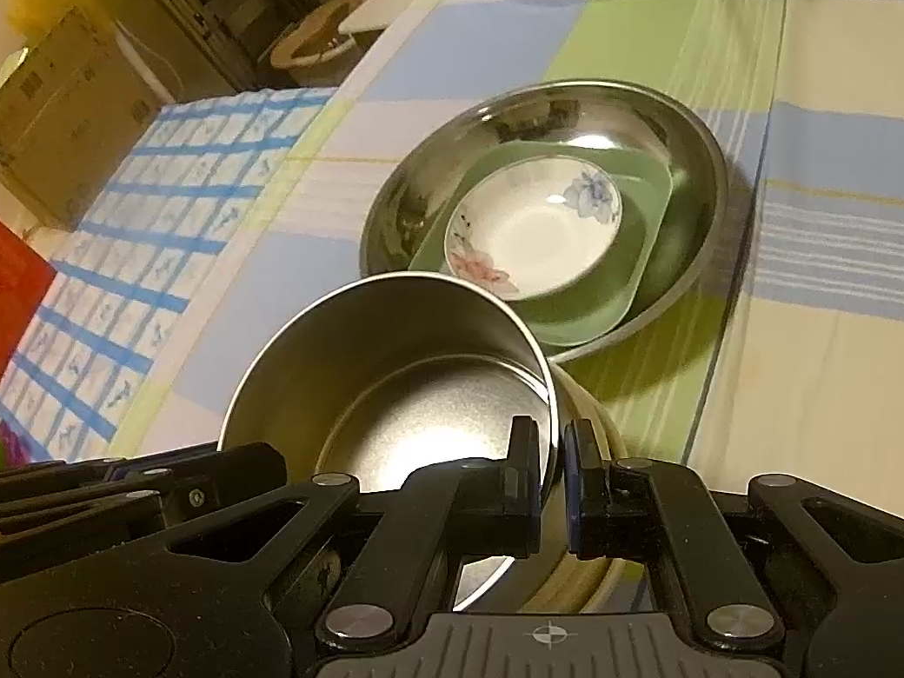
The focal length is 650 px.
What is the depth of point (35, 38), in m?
1.147
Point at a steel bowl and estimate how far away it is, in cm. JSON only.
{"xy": [586, 114], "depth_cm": 40.2}
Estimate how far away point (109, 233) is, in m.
1.187
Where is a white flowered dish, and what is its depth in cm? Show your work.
Pixel: (538, 223)
Edges: (448, 265), (618, 189)
Size in pixels = √((618 - 448)² + (265 - 189)²) = 186 px
Physical size ≈ 10.4 cm
Distance = focal length · physical size / size in pixels = 650 · 10.4 / 186 = 36.3 cm
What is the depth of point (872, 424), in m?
0.258
